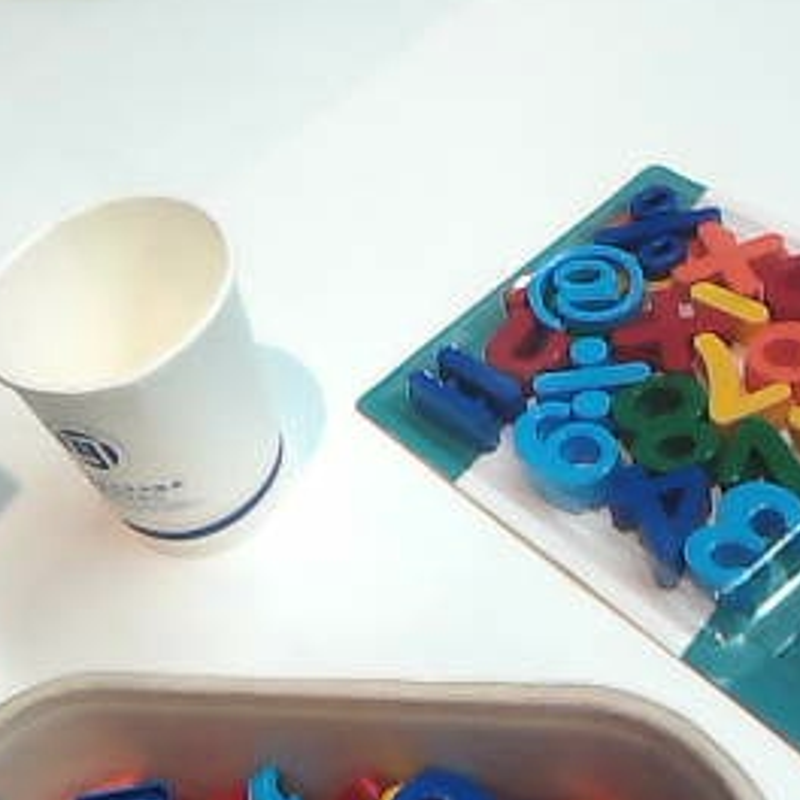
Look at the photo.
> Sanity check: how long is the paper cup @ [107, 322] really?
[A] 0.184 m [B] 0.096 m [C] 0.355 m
B
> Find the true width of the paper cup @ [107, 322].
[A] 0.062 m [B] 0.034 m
A
